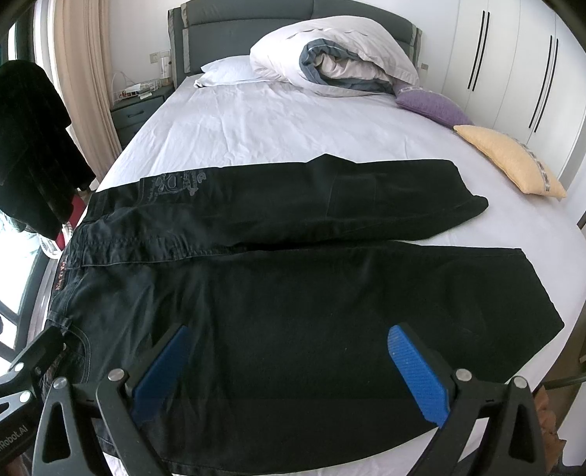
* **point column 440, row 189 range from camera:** 35.9 cm
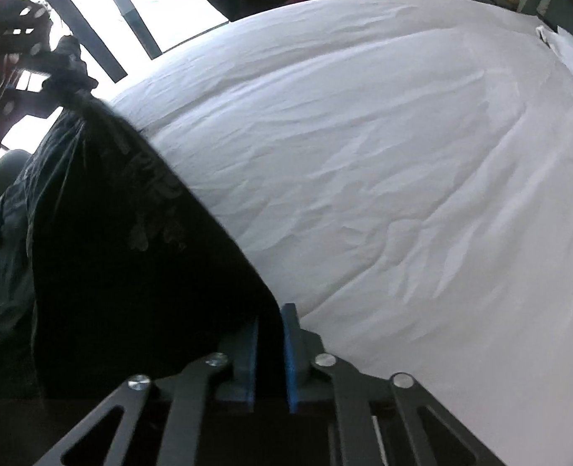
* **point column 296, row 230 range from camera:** 18.5 cm
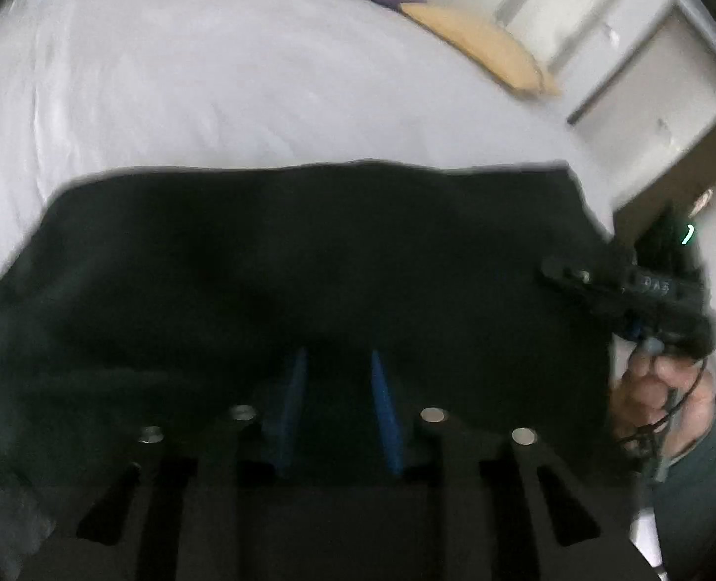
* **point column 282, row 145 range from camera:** 19.7 cm
